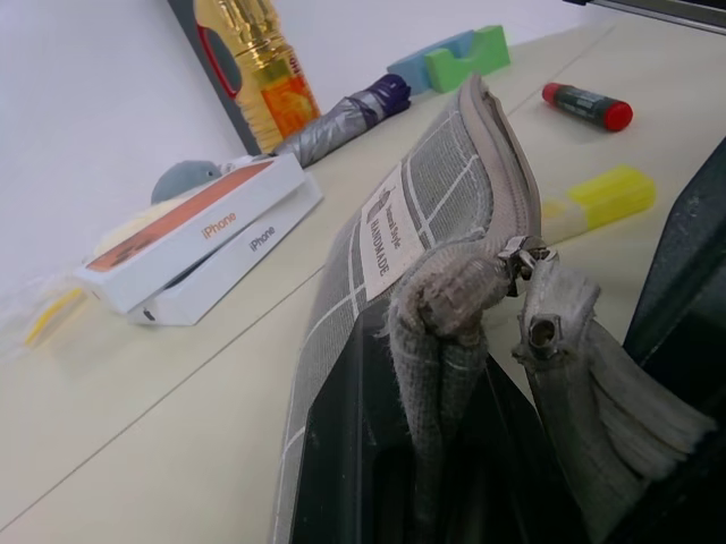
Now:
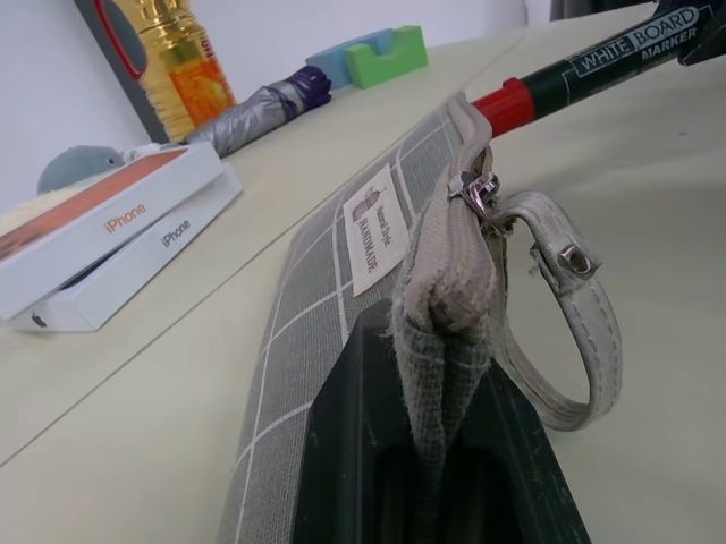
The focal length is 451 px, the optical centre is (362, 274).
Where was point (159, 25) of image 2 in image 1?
[252, 48]
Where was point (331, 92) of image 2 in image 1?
[411, 98]
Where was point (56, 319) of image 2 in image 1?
[162, 313]
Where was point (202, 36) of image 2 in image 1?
[290, 54]
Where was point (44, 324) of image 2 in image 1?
[153, 318]
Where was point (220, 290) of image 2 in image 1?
[298, 290]
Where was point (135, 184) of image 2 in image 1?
[228, 194]
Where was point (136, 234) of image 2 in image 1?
[228, 239]
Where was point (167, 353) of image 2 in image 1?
[250, 345]
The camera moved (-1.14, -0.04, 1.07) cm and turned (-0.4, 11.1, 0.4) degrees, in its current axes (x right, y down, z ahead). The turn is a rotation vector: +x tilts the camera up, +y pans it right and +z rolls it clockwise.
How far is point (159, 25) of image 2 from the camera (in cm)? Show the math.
In image 1: (252, 48)
Lens distortion: small
With the camera's turn undone = (252, 48) rotated by (0.4, -11.1, -0.4) degrees = (151, 29)
Parallax in x = 151 - 159 = -8 px, too small to triangulate
Depth by eye ≈ 49.1 cm
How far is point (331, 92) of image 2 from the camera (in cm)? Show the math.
In image 1: (411, 98)
Lens distortion: small
With the camera's turn undone = (411, 98) rotated by (0.4, -11.1, -0.4) degrees = (322, 95)
Parallax in x = 322 - 331 = -9 px, too small to triangulate
Depth by eye ≈ 62.8 cm
